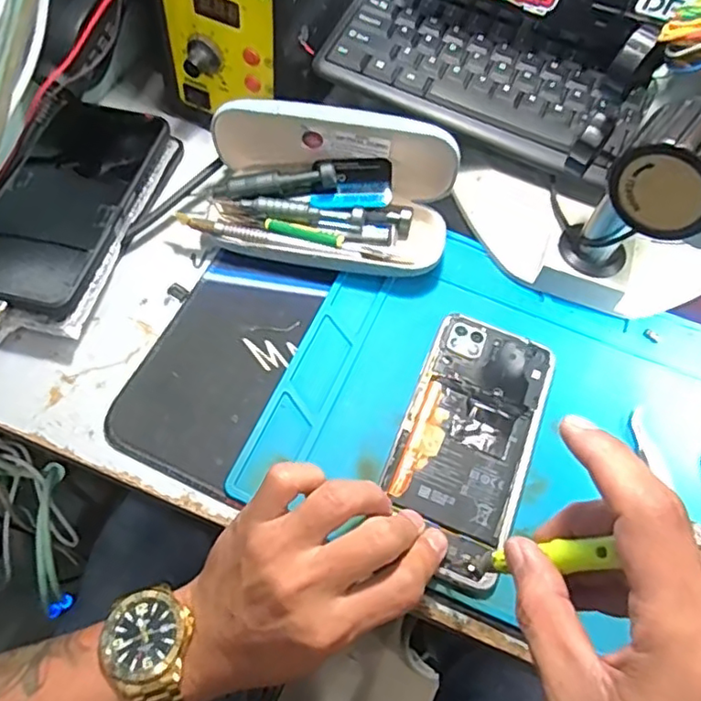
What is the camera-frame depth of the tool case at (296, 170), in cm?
40.0
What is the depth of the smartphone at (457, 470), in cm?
35.5
